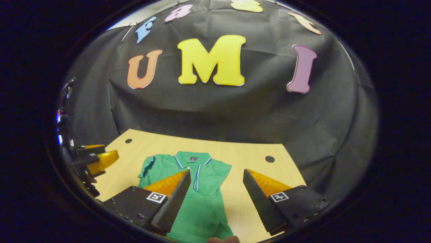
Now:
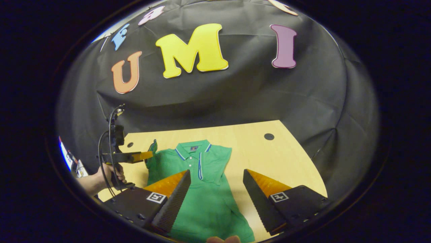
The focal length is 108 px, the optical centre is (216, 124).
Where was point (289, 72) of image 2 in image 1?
[301, 96]
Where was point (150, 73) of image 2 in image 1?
[166, 74]
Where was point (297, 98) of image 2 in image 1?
[304, 123]
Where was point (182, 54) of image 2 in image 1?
[201, 62]
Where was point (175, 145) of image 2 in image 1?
[175, 153]
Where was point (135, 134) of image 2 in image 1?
[136, 132]
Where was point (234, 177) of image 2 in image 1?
[228, 192]
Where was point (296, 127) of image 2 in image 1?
[297, 152]
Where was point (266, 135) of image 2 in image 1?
[267, 158]
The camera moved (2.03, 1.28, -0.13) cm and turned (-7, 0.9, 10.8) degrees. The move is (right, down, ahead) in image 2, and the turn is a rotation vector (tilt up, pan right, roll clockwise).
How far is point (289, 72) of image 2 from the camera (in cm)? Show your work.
Same point in image 1: (301, 96)
Lens distortion: too large to triangulate
Estimated depth: about 38.8 cm
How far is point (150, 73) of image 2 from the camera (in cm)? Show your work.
Same point in image 1: (166, 74)
Lens distortion: too large to triangulate
Estimated depth: about 45.7 cm
